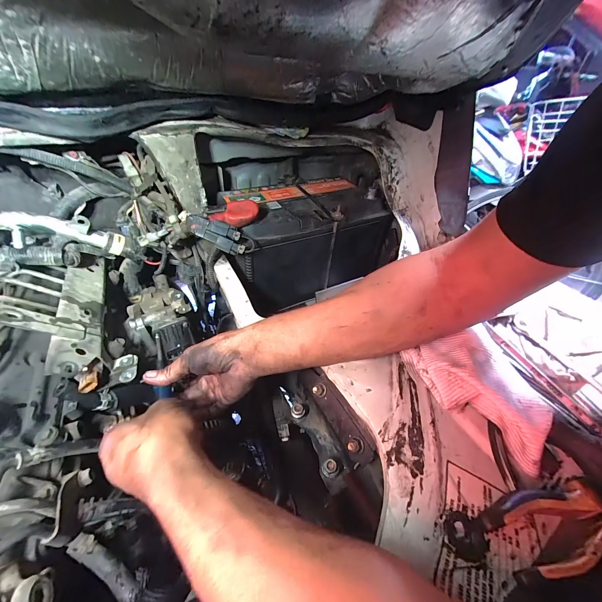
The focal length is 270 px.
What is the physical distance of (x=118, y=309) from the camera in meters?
0.539

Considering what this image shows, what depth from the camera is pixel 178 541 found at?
0.522 ft

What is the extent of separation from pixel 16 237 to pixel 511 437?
639mm

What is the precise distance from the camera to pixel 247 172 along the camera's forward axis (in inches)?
23.36

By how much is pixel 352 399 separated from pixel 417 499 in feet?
0.301

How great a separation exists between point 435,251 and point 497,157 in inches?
60.43

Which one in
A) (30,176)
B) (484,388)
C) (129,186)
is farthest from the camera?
(30,176)

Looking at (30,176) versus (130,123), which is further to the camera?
(30,176)

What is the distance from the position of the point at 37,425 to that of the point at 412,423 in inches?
14.59

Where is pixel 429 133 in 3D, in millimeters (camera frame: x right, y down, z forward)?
(223, -290, 467)

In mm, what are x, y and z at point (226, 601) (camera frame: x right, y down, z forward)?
(-38, 153, 137)

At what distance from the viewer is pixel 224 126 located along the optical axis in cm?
41.5

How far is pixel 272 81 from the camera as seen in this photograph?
351 millimetres

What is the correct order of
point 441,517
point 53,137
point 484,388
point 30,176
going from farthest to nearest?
point 30,176
point 53,137
point 484,388
point 441,517

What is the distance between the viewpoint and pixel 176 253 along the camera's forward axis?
44.7 cm

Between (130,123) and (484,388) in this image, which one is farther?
(130,123)

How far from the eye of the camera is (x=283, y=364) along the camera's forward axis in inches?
11.59

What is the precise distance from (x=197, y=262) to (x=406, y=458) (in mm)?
408

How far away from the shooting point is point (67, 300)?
0.360 metres

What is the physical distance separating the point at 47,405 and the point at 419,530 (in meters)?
0.376

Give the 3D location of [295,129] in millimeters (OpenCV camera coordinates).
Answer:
(-10, -303, 473)

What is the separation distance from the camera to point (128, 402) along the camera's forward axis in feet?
1.205

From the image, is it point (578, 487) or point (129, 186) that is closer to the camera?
point (578, 487)
